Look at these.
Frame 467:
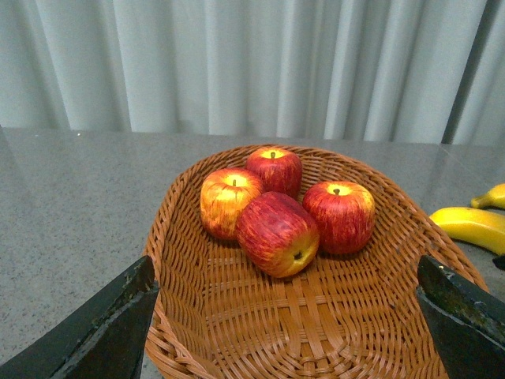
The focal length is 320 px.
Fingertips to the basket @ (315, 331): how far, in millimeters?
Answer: Something like 165 millimeters.
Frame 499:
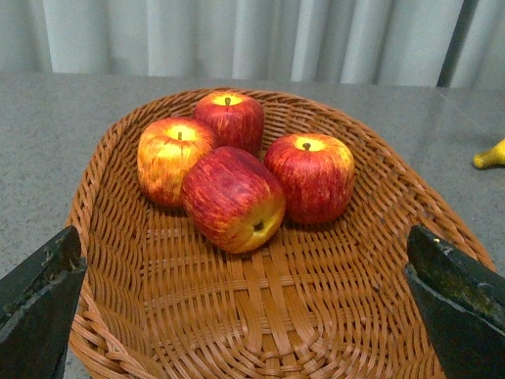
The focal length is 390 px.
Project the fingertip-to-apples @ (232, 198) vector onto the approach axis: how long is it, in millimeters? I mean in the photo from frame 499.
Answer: Around 127 millimeters forward.
